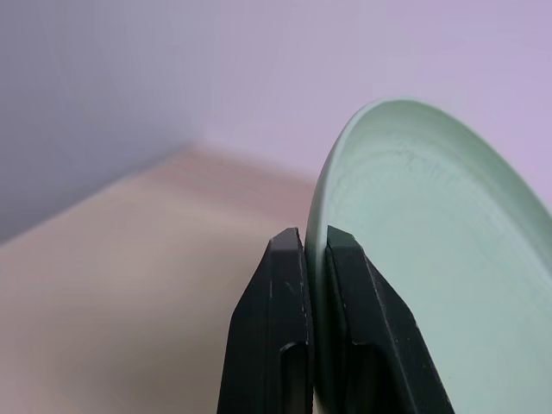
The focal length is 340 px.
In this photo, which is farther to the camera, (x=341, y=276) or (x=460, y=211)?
(x=460, y=211)

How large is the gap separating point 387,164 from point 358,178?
2.4 centimetres

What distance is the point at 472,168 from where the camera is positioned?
0.20 meters

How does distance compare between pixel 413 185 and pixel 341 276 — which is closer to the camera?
pixel 341 276

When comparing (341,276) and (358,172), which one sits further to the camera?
(358,172)

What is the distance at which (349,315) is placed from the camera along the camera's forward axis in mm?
64

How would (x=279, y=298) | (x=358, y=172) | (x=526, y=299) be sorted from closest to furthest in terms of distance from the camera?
(x=279, y=298) < (x=358, y=172) < (x=526, y=299)

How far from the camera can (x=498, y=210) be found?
203 mm

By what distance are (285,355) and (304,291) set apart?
0.043 feet

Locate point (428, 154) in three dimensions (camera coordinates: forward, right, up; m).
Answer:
(0.176, 0.079, 0.028)

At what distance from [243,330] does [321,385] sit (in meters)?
0.02

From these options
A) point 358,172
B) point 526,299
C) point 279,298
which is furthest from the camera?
point 526,299

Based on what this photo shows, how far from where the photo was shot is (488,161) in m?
0.20

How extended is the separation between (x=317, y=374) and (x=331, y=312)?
0.01m

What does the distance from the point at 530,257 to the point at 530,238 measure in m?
0.01

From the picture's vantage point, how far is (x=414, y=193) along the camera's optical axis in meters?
0.16

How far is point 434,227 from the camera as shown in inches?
6.54

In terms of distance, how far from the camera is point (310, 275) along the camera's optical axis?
80 millimetres

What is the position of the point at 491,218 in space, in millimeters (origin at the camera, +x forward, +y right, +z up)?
(199, 127, -6)

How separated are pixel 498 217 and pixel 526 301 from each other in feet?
0.16

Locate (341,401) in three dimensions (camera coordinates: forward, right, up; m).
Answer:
(0.068, 0.013, -0.039)

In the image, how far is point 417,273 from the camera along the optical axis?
0.15 m

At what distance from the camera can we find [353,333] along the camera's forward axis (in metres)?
0.06
